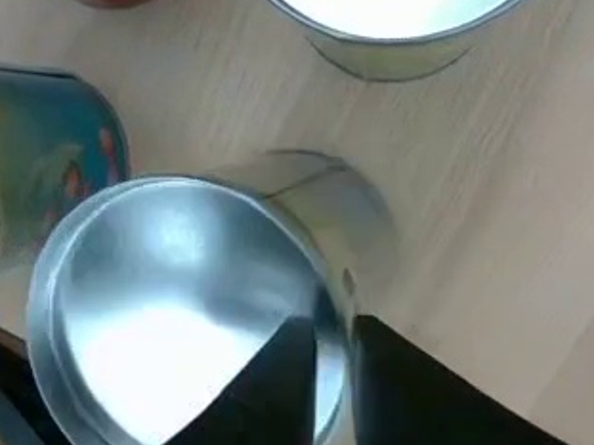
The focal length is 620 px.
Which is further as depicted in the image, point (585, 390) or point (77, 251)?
point (585, 390)

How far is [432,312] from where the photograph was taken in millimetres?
255

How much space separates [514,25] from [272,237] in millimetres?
164

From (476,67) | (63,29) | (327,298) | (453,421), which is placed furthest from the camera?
(63,29)

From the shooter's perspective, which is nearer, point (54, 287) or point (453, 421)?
point (453, 421)

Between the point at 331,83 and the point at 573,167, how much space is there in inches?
3.84

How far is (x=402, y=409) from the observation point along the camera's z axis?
7.3 centimetres

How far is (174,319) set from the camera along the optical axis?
0.390ft

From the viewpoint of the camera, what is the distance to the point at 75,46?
0.858 feet

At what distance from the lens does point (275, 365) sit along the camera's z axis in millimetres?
83

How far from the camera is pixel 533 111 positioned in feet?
0.776

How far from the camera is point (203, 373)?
0.119m

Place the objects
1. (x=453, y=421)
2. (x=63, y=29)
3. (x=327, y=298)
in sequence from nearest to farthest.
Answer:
1. (x=453, y=421)
2. (x=327, y=298)
3. (x=63, y=29)

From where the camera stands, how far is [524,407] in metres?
0.256

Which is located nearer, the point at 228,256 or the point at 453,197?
the point at 228,256

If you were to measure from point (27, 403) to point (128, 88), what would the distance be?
14.6cm

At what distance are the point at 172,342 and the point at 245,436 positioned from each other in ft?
0.195

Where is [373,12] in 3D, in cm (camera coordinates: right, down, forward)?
(1.3, -3.6, 10.7)

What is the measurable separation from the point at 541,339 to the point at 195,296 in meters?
0.180

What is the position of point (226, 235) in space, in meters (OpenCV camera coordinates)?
(-0.013, 0.003, 0.114)

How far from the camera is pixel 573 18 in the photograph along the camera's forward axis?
0.229 m

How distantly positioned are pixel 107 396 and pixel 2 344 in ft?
0.595

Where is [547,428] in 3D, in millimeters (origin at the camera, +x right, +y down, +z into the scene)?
(102, 85, 255)
